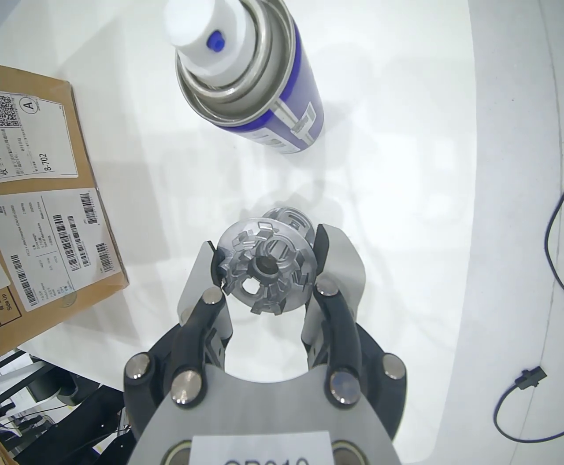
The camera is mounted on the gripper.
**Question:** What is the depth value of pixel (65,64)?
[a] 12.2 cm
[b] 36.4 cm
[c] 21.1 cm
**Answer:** [c]

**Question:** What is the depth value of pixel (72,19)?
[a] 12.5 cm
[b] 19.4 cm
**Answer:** [b]

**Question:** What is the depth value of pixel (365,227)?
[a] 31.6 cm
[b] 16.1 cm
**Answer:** [b]

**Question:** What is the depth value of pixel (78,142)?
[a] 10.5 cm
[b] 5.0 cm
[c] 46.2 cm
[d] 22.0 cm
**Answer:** [d]

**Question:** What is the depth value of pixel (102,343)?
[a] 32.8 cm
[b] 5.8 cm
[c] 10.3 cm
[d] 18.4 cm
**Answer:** [a]

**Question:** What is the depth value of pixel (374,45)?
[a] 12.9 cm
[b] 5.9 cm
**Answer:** [a]

